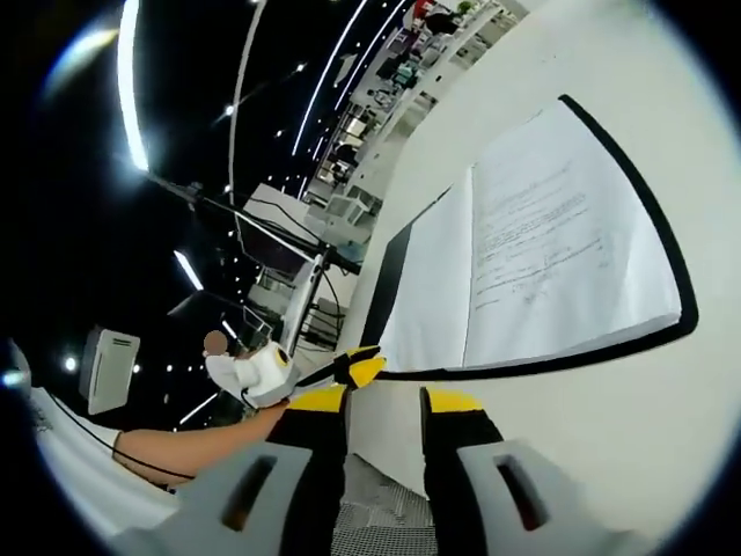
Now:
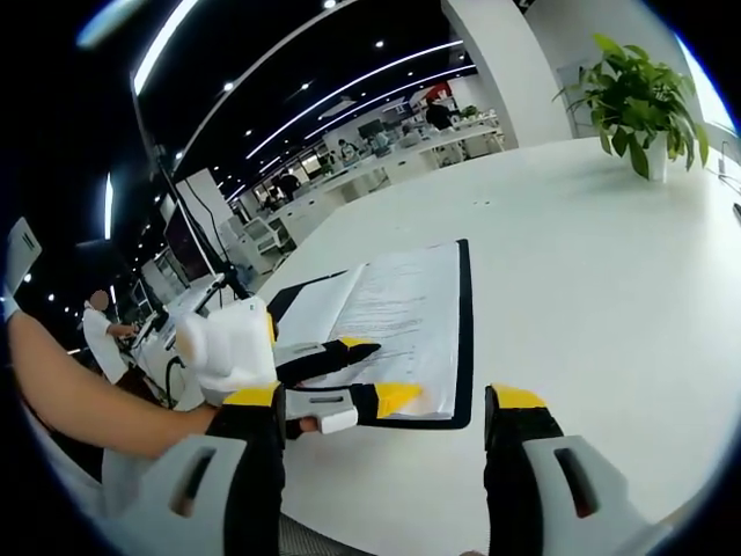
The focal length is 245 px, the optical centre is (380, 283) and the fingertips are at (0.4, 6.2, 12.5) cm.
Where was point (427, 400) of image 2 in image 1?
[648, 299]
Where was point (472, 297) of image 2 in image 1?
[619, 145]
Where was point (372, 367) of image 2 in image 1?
[551, 280]
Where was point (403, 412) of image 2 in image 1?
[619, 328]
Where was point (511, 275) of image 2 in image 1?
[638, 109]
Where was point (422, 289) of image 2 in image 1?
[559, 156]
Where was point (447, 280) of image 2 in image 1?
[580, 136]
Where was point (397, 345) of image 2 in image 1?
[569, 239]
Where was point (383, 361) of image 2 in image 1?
[563, 267]
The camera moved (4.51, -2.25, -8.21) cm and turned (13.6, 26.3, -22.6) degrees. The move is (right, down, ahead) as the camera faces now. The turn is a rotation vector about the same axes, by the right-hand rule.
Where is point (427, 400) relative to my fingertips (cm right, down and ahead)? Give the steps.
Same point in image 1: (648, 299)
Lens distortion: too large to triangulate
Depth by eye ≈ 19.6 cm
Right of the camera ≈ 4.1 cm
Down from the camera ≈ 10.4 cm
From the fingertips = (right, down, depth) - fingertips = (4.1, 10.4, 19.6) - (0.4, 6.2, 12.5) = (3.7, 4.2, 7.1) cm
Would the fingertips close on that exact spot? no
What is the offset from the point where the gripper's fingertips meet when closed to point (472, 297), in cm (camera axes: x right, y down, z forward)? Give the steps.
Same point in image 1: (619, 145)
Lens distortion: too large to triangulate
Depth by eye ≈ 29.4 cm
Right of the camera ≈ 11.7 cm
Down from the camera ≈ 1.7 cm
From the fingertips = (right, down, depth) - fingertips = (11.7, 1.7, 29.4) - (0.4, 6.2, 12.5) = (11.3, -4.5, 16.9) cm
Would the fingertips close on that exact spot? no
